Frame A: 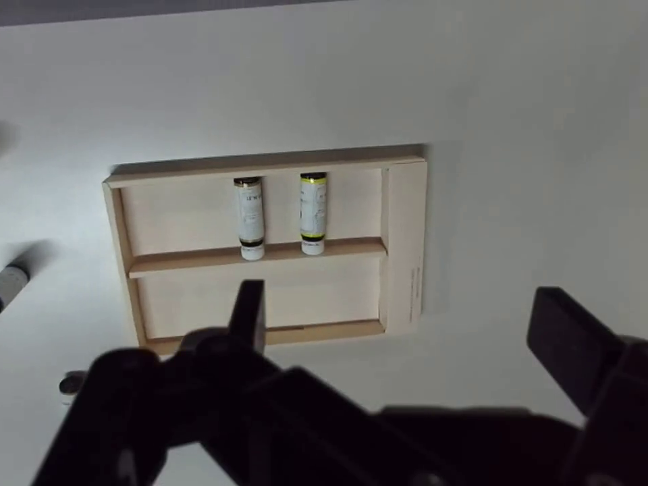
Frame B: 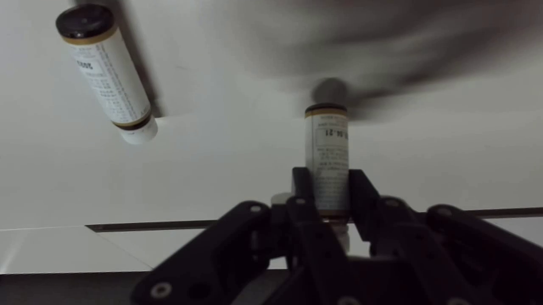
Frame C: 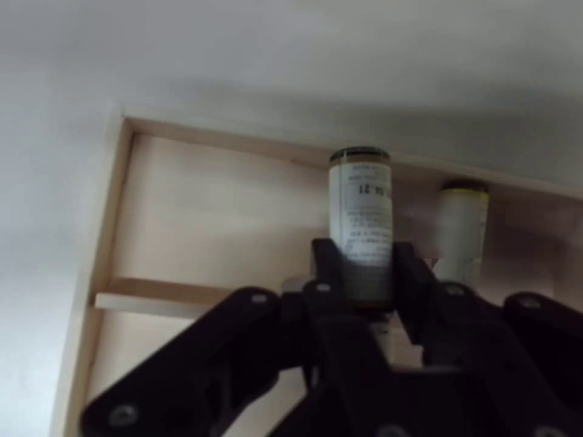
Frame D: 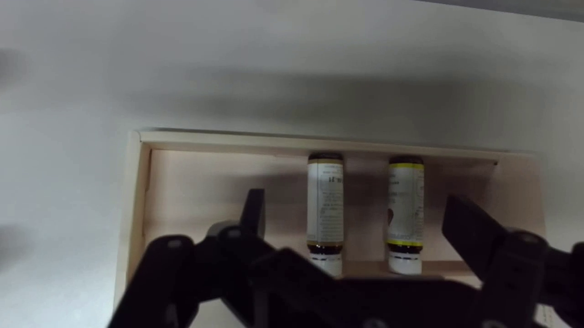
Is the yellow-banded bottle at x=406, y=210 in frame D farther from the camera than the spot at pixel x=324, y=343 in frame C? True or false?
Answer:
True
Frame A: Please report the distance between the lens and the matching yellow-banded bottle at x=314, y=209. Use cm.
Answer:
45.7 cm
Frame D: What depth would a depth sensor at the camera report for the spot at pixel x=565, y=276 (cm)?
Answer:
11.2 cm
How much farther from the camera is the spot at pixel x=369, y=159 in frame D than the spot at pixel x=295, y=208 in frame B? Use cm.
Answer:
12.5 cm
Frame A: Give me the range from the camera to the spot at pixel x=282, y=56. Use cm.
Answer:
42.9 cm
